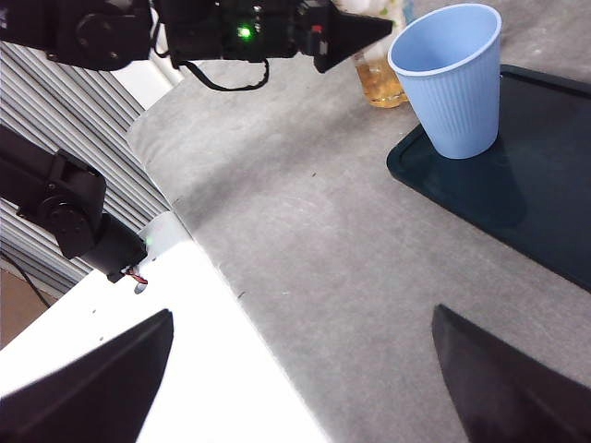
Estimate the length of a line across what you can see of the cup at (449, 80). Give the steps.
Real size ≈ 7.6 cm
Edges: (400, 79), (499, 82)
Size in the image = √((499 - 400)² + (82 - 79)²) = 99 px
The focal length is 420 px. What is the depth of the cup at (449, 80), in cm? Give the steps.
Depth = focal length · real size / size in the image = 420 · 7.6 / 99 = 32.2 cm
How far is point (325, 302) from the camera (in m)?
0.36
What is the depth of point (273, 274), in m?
0.41
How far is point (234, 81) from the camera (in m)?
0.70
